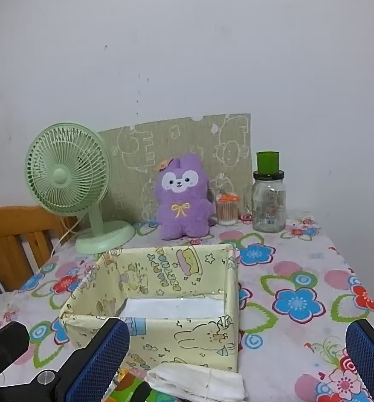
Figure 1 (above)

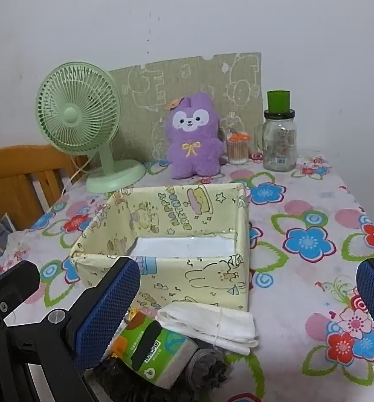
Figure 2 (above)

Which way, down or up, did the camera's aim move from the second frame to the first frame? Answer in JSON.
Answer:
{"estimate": "up"}
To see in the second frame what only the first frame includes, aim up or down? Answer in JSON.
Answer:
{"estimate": "up"}
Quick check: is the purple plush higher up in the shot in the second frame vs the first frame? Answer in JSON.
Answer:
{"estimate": "yes"}
